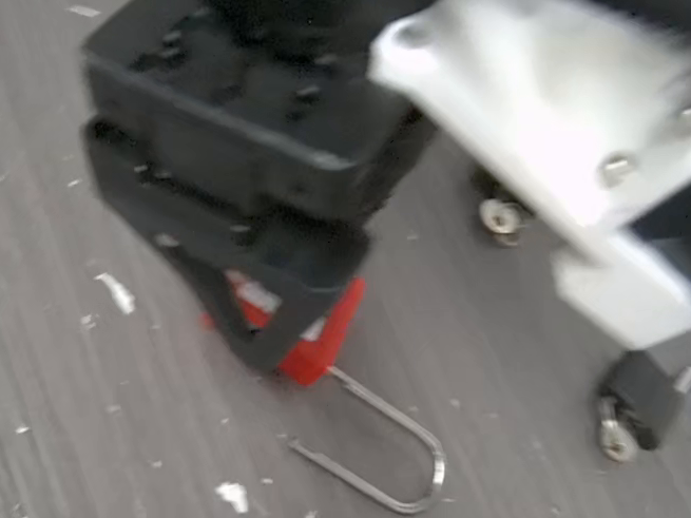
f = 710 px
In three-dimensional space, how far apart are the spot at pixel (x=222, y=12) and the spot at pixel (x=398, y=61)? about 0.039 metres
What distance separates the spot at pixel (x=199, y=447) from the spot at pixel (x=595, y=398)? about 0.176 metres
Can you tell how far the spot at pixel (x=199, y=447) is from the camera? about 0.224 metres
Could you check which is nearer to the camera, the spot at pixel (x=249, y=458) or the spot at pixel (x=595, y=398)? the spot at pixel (x=249, y=458)
How far away from the viewer does the spot at pixel (x=222, y=12) sit? about 0.153 metres
0.07 metres — is the spot at pixel (x=398, y=61) closer than that to the camera? True or false? false
does the spot at pixel (x=6, y=209) exceed 0.56 metres in distance from the camera
True or false? false
does the camera sit more than 0.1 metres from the spot at pixel (x=432, y=436)
True or false? true
